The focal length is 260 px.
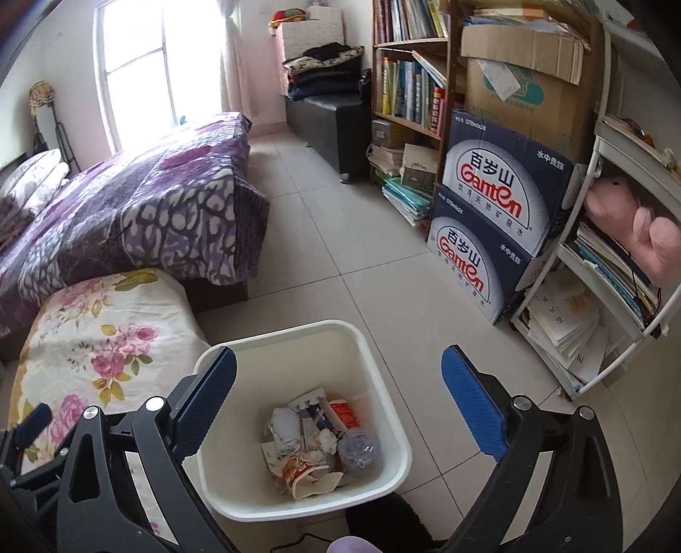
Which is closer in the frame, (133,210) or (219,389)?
(219,389)

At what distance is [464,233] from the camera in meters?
0.65

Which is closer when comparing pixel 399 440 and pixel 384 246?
pixel 399 440

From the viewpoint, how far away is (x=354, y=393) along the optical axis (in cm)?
41.1

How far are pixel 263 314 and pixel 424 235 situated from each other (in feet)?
2.01

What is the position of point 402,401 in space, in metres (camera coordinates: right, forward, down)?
(0.130, 0.503, 0.262)

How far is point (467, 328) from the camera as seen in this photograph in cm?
62.2

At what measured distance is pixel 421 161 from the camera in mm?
786

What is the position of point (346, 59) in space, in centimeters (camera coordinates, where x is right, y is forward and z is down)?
(3.6, 125.7, -140.5)

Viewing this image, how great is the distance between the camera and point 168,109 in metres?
1.67

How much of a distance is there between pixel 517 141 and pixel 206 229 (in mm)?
662

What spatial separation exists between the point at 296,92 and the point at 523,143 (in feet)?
4.88

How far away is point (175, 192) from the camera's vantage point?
460 millimetres

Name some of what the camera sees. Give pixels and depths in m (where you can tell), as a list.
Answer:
- clear lid (357, 449)
- pink plush (657, 248)
- black bench (328, 119): 1.034 m
- bookshelf (409, 89): 0.738 m
- purple quilt (141, 200): 0.456 m
- white trash bin (375, 374): 0.283 m

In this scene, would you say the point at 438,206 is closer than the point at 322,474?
No

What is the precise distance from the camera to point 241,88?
1.69 m

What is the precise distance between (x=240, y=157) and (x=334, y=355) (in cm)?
65.6

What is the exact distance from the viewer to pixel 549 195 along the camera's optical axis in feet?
1.22
